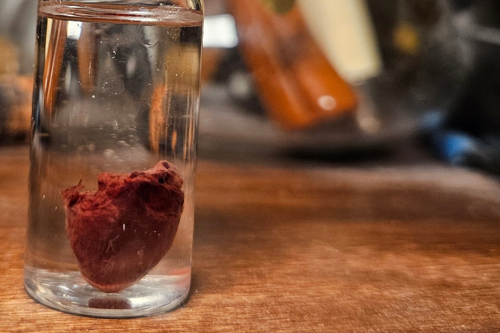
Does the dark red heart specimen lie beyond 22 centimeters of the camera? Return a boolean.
False
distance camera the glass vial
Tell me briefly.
Depth: 14.4 centimeters.
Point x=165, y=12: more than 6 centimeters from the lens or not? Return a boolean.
True
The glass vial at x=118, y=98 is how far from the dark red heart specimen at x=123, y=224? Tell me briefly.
Approximately 2.0 centimeters.
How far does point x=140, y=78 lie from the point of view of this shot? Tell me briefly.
Maybe 14.3 centimeters.
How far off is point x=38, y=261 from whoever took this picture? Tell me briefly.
I'd estimate 13.7 centimeters.
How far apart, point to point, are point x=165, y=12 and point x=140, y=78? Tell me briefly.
They're about 1.0 centimeters apart.
